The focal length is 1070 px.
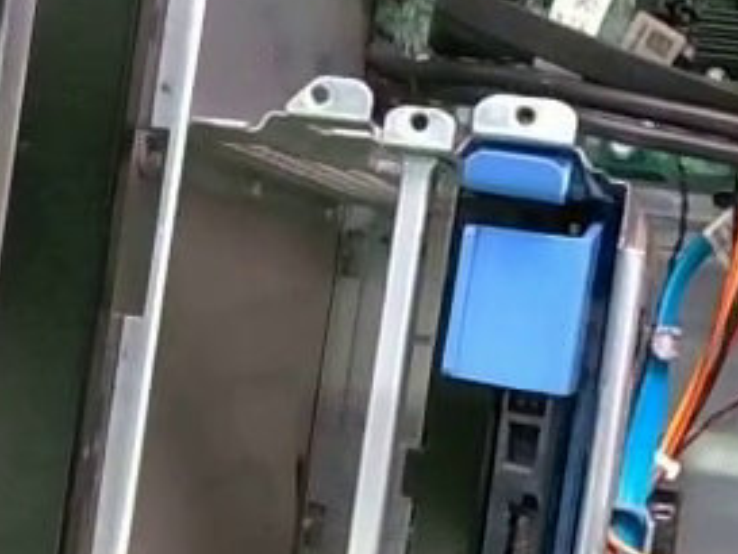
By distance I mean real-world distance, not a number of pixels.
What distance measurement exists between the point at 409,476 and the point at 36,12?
0.101 metres

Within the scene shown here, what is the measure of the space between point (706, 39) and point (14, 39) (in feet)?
0.786

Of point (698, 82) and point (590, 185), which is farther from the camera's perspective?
point (698, 82)

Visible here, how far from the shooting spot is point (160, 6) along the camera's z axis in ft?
0.613

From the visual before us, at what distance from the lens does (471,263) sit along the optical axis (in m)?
0.179

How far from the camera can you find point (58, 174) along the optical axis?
185 millimetres

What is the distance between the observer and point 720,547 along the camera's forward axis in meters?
0.313

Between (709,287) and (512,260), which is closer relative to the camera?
(512,260)

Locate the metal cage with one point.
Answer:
(344,549)

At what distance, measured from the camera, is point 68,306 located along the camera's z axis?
18.3 centimetres

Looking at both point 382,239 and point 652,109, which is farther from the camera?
point 382,239

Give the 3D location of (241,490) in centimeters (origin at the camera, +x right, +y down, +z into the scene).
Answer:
(-3.3, 5.7, 28.7)

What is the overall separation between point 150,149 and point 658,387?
132 millimetres

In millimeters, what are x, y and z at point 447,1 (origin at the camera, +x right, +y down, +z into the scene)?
(20, -69, 269)

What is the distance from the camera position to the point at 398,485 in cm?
18.9

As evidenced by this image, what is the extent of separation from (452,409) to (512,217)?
0.034 meters

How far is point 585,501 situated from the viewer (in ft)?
0.602

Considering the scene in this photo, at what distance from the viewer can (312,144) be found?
0.212 m
